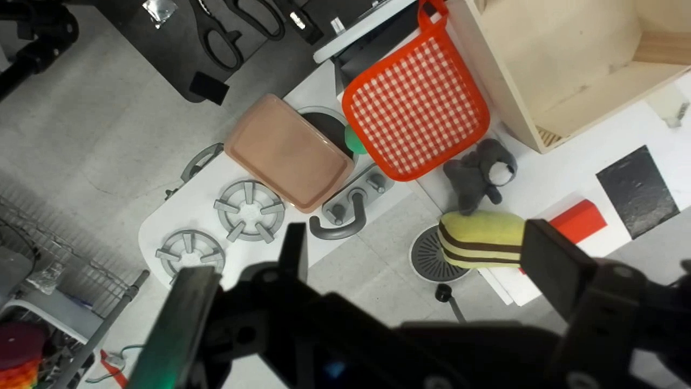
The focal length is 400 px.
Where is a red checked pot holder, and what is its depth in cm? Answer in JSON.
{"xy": [415, 111], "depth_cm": 34.4}
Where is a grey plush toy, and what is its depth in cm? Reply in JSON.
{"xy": [474, 175], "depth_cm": 34.4}
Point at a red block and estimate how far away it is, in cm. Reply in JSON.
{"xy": [577, 221], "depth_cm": 37.9}
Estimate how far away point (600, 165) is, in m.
0.367
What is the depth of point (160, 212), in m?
0.792
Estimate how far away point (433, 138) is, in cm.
35.1
